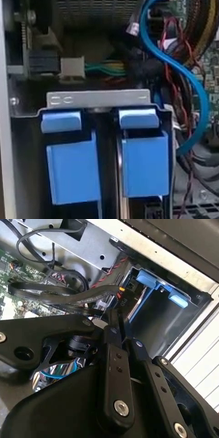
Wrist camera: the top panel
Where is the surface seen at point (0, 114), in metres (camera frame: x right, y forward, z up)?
(-0.043, 0.152, -0.002)

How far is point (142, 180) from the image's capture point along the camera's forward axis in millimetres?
165

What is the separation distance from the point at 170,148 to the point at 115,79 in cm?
8.8

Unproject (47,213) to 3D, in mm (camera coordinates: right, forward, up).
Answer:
(-41, 253, -69)

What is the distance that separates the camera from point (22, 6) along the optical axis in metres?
0.18

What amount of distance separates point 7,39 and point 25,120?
34 mm

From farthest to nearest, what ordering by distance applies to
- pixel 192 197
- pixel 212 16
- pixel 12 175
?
pixel 192 197 → pixel 212 16 → pixel 12 175

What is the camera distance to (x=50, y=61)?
181mm

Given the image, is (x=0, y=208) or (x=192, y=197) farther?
(x=192, y=197)

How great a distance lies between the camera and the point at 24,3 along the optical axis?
180mm

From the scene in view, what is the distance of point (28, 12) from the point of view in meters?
0.18

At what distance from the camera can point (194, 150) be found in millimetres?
308

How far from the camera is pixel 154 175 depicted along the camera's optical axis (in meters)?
0.17

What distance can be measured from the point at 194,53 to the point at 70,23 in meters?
0.09

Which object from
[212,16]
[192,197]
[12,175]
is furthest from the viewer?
[192,197]

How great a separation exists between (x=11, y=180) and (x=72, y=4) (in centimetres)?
10.9

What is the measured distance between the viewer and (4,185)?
0.15 m

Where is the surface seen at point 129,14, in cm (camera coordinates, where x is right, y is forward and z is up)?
(1.3, 24.6, 5.9)

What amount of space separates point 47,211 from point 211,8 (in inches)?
6.58

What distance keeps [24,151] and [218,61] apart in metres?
0.19

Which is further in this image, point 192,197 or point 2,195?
point 192,197

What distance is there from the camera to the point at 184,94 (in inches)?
9.11
